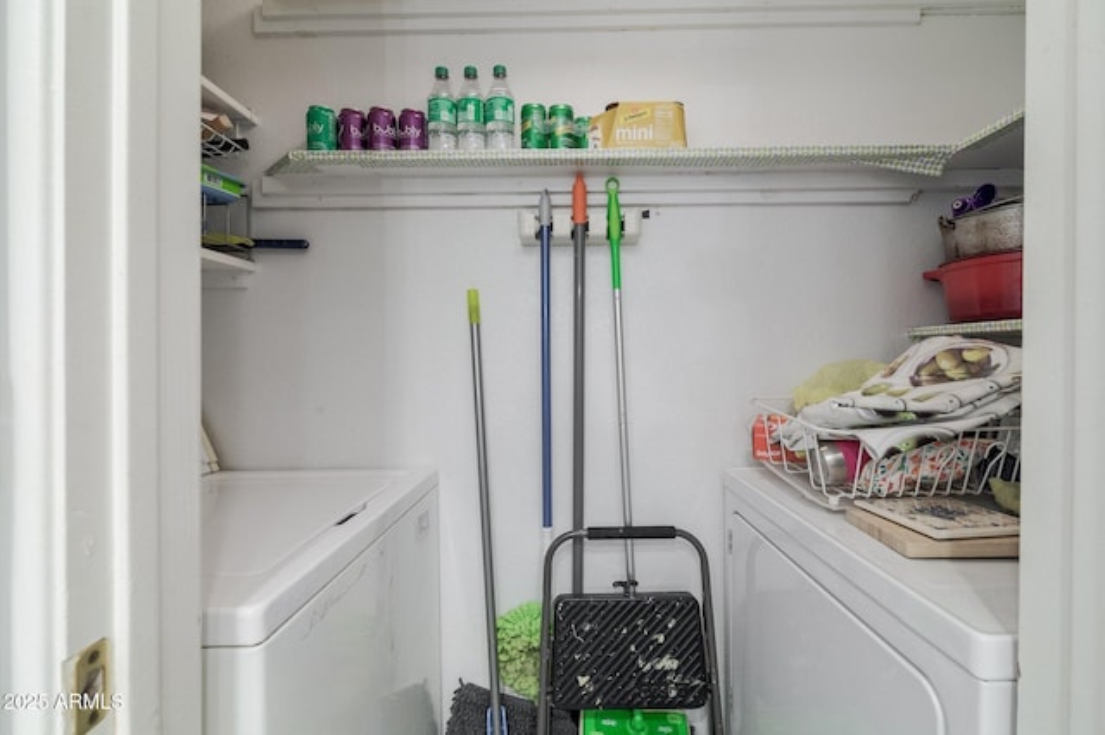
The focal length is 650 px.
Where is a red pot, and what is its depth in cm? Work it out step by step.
Position in the image: (981, 287)
Endpoints: (926, 278), (1019, 285)
Size in pixels = √((1019 − 926)² + (285 − 278)²) = 93 px
Actual size ≈ 18.6 cm
Depth = focal length × actual size / size in pixels = 650 × 18.6 / 93 = 130.0 cm
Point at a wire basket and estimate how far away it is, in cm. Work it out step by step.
Position in the image: (890, 458)
Endpoints: (755, 451), (1017, 461)
Size in pixels = √((1017 − 755)² + (461 − 451)²) = 262 px
Actual size ≈ 44.0 cm
Depth = focal length × actual size / size in pixels = 650 × 44.0 / 262 = 109.2 cm
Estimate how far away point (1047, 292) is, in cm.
62.2
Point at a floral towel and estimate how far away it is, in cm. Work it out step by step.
Position in the image: (926, 385)
Endpoints: (801, 420), (1019, 361)
Size in pixels = √((1019 − 801)² + (420 − 361)²) = 226 px
Actual size ≈ 38.2 cm
Depth = focal length × actual size / size in pixels = 650 × 38.2 / 226 = 109.9 cm
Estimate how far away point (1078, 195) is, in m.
0.598
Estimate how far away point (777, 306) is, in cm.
157.2
